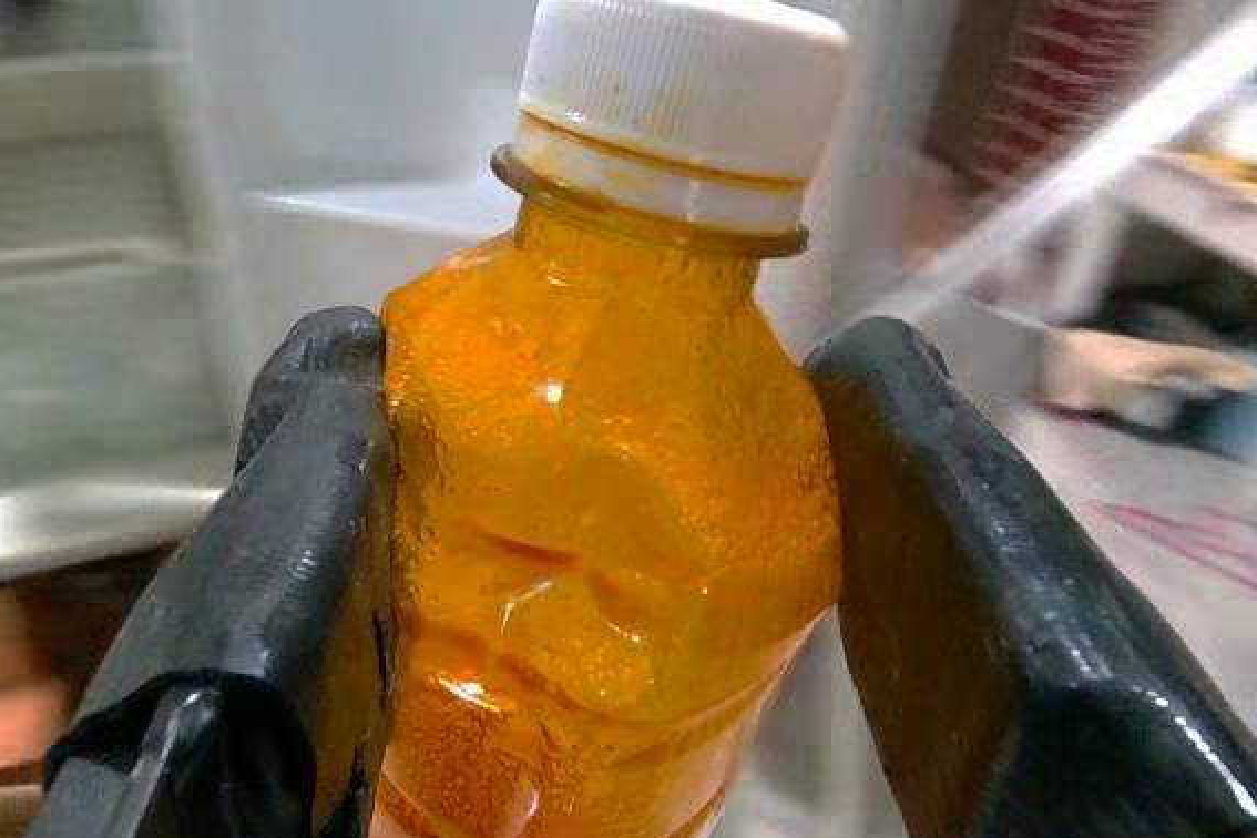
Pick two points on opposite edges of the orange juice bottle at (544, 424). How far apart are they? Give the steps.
Physical span: about 4.2 cm
Edges: (388, 421), (825, 430)
Span in the image = sqrt((825 - 388)^2 + (430 - 421)^2) = 437 px
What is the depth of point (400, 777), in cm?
9.3
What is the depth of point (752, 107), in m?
0.071
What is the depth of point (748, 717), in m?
0.089
